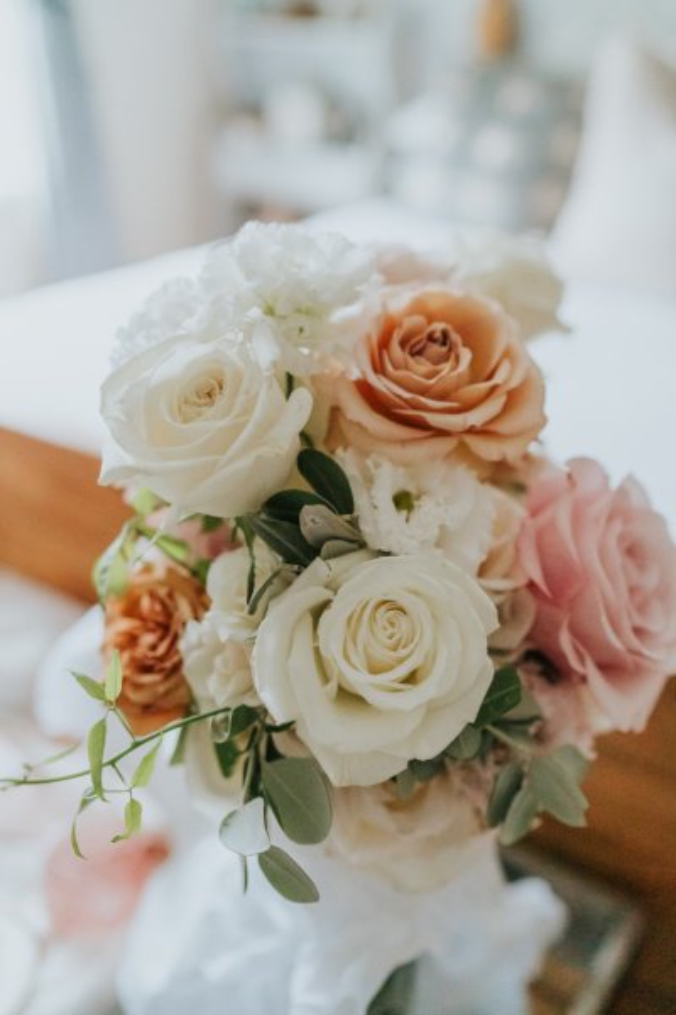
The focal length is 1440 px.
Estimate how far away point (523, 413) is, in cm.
53.2
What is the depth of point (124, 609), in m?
0.577
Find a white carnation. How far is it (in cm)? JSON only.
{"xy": [291, 291], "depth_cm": 51.0}
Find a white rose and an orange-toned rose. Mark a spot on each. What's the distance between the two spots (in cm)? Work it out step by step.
White rose: pixel (376, 660), depth ≈ 47.6 cm
Orange-toned rose: pixel (440, 384), depth ≈ 52.3 cm
Difference across the image ≈ 9.8 cm
Depth difference = 52.3 - 47.6 = 4.7 cm
Straight-line distance = √(difference across the image² + depth difference²) = √(9.8² + 4.7²) = 10.9 cm
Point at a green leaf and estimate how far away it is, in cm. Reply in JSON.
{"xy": [299, 799], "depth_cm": 51.0}
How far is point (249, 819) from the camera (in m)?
0.511
